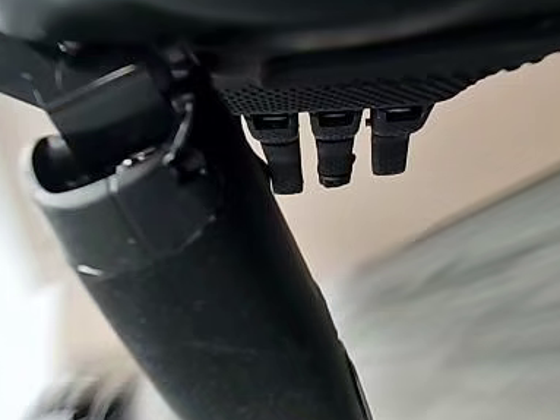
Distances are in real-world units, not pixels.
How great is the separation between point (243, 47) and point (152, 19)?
0.038 ft

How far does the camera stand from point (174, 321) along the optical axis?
0.060 metres

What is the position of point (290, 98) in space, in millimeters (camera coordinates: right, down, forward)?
(2, -19, 77)

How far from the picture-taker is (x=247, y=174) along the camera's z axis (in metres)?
0.062

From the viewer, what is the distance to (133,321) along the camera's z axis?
0.197 feet

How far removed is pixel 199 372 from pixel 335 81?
1.88 inches

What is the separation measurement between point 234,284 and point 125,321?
0.053ft

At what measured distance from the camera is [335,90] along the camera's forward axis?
7.2 centimetres

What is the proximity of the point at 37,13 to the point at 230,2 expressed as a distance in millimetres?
23

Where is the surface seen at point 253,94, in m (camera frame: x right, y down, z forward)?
(-0.005, -0.019, 0.075)

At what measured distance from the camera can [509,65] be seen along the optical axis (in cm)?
6.9

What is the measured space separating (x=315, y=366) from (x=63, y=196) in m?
0.044

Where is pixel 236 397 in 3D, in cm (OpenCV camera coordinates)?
(-0.7, 2.9, 6.7)

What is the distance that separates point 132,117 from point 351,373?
0.186 ft

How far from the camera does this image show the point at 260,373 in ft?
0.215

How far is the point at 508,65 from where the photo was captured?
0.069 meters

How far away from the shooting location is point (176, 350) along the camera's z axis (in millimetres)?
62

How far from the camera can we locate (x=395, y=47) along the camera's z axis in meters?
0.060
